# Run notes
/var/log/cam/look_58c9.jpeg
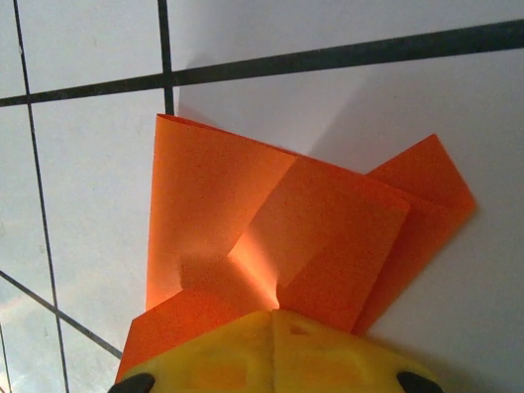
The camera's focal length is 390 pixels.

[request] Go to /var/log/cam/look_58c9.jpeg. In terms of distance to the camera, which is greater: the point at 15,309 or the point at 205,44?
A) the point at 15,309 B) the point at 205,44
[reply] A) the point at 15,309
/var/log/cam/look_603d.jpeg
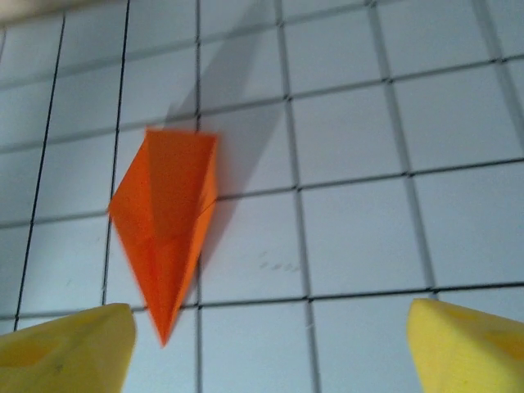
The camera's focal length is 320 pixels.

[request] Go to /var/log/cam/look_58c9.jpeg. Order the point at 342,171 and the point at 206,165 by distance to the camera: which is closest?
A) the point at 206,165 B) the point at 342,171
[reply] B) the point at 342,171
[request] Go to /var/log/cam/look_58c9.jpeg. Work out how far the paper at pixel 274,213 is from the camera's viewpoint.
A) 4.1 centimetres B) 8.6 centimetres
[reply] B) 8.6 centimetres
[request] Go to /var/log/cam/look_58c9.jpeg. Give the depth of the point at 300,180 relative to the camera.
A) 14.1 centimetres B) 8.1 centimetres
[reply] B) 8.1 centimetres
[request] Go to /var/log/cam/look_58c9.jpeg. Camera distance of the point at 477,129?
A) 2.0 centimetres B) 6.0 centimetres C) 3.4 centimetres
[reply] B) 6.0 centimetres
